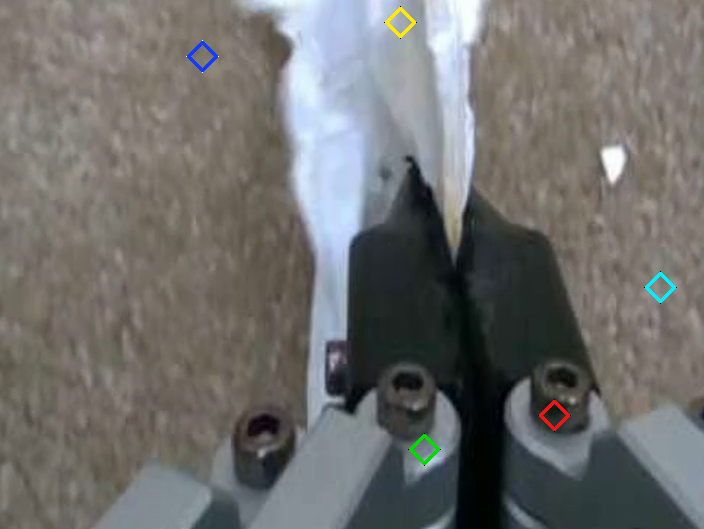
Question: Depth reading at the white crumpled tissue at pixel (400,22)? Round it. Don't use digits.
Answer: Thirteen centimetres

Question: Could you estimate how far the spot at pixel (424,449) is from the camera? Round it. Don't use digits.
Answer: Nine centimetres

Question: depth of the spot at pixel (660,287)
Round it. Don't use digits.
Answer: Fourteen centimetres

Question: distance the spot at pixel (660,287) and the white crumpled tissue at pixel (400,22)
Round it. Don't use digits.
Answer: Six centimetres

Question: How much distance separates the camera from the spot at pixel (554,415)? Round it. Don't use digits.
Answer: Nine centimetres

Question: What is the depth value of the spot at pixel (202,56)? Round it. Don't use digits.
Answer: Fifteen centimetres

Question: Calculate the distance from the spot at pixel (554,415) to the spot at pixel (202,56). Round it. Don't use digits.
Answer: Ten centimetres

